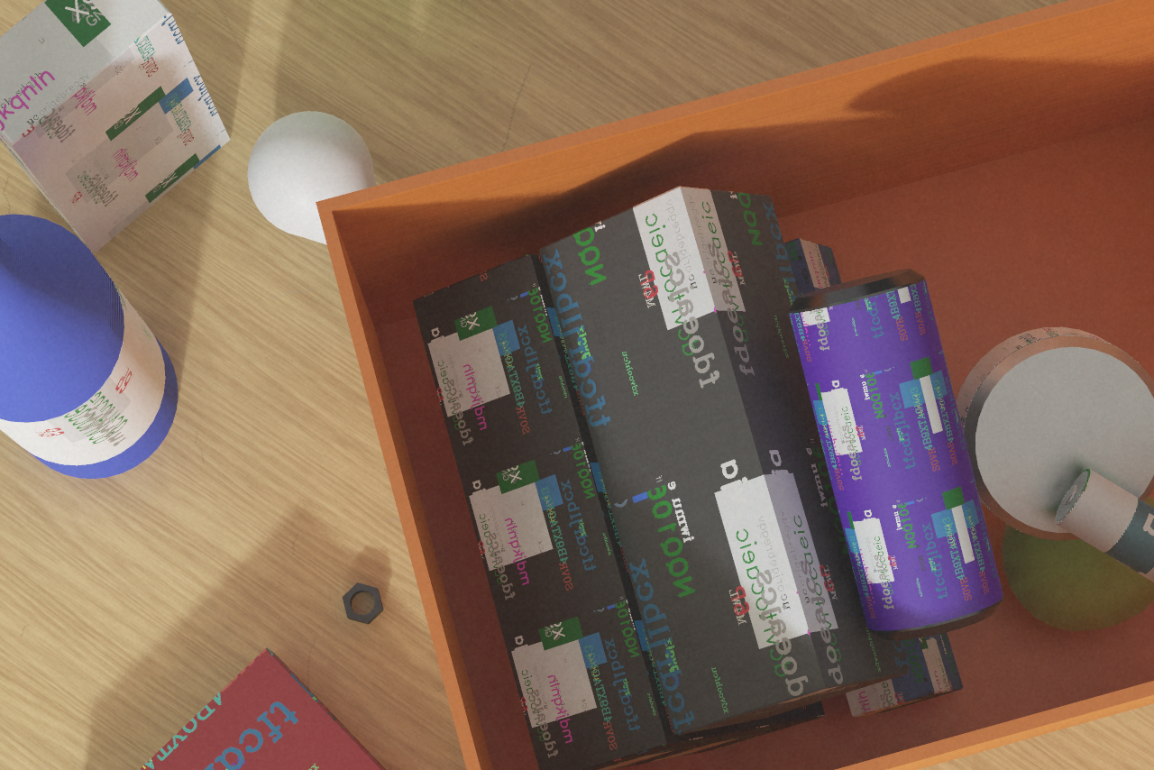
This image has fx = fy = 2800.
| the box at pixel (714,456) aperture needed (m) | 0.086 |
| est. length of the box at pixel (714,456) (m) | 0.202 |
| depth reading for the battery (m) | 1.119 |
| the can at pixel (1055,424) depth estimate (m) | 1.139 |
